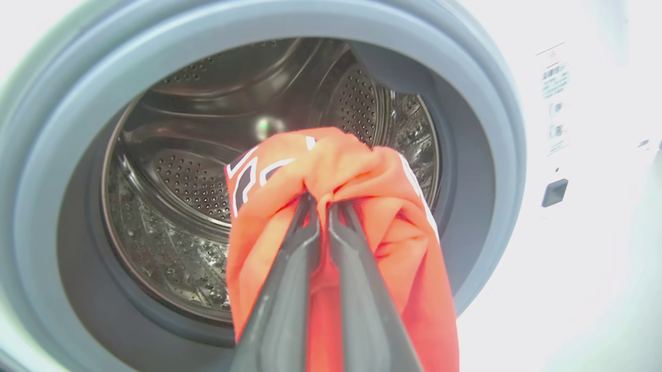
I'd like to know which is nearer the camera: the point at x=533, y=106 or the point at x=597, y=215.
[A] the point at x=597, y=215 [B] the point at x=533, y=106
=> B
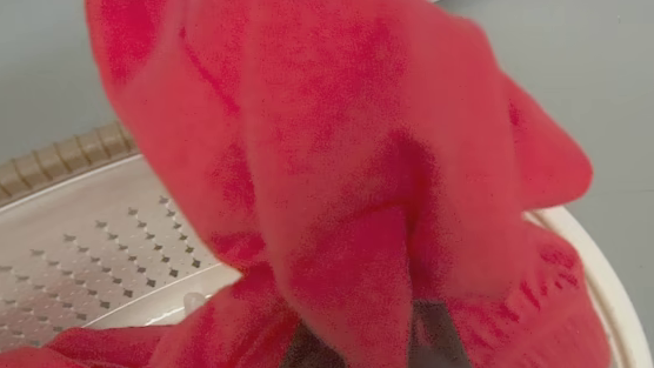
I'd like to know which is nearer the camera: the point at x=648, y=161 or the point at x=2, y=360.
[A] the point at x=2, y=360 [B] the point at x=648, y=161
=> A
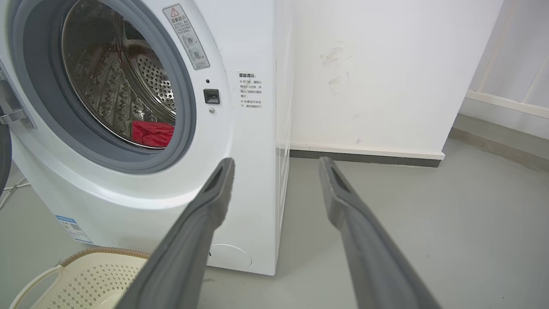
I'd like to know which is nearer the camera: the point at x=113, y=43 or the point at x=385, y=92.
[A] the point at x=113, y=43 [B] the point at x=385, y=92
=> A
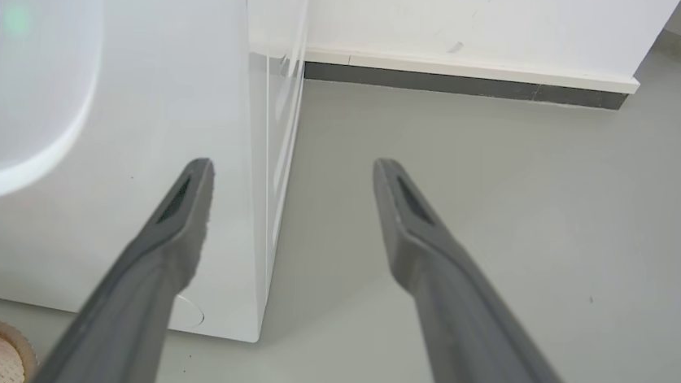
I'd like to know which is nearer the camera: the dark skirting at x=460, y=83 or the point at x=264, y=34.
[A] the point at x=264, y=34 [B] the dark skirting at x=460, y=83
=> A
